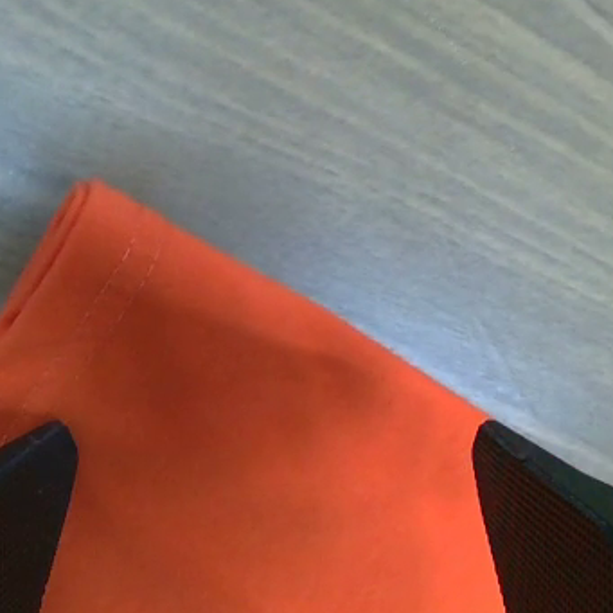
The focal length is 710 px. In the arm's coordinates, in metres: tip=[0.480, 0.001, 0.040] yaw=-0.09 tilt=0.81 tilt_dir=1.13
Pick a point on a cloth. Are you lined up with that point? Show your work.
Cloth: at (272, 599)
Spot straight below the gripper: (251, 423)
Gap right in the image ≈ 0.005 m
Gap up in the image ≈ -0.046 m
Image right, in the arm's axes = (cos(yaw), sin(yaw)) = (cos(-0.09), sin(-0.09)) = (0.996, -0.090)
Image up, in the arm's axes = (-sin(yaw), cos(yaw)) = (0.090, 0.996)
Move = gap right × image right + gap up × image up = 0.005 × (0.996, -0.090) + (-0.046) × (0.090, 0.996) = (0.001, -0.046) m
Goal = tip + move = (0.480, 0.001) + (0.001, -0.046) = (0.481, -0.045) m
Distance to move = √(0.001² + (-0.046)²) = 0.046 m
Lined up (within 0.02 m)? 0.046 ≥ 0.02, so no
